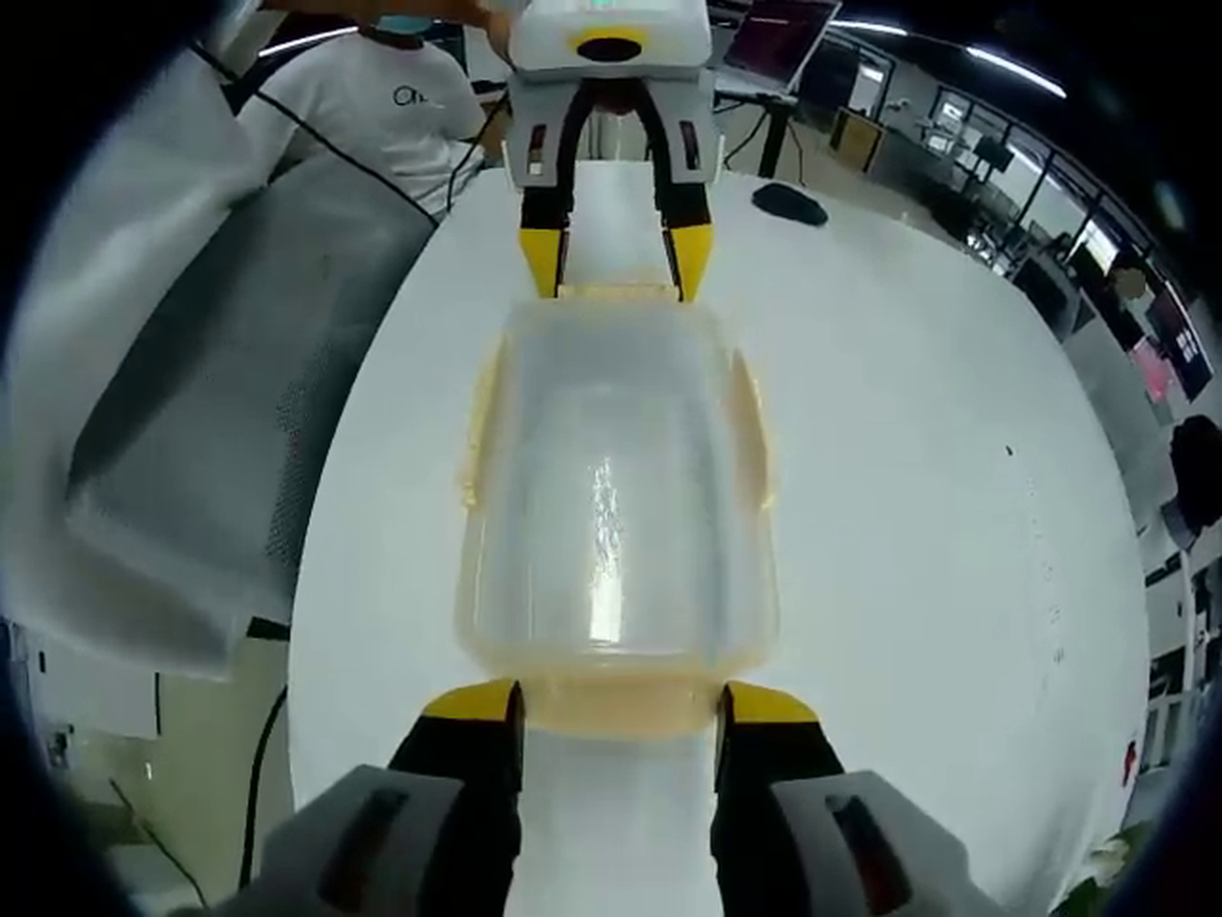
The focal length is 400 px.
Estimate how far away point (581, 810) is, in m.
0.150
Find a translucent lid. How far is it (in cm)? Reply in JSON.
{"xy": [617, 562], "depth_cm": 18.7}
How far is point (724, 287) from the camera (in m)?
0.310
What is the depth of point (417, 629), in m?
0.186
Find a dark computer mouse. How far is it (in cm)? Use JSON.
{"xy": [774, 199], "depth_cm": 38.5}
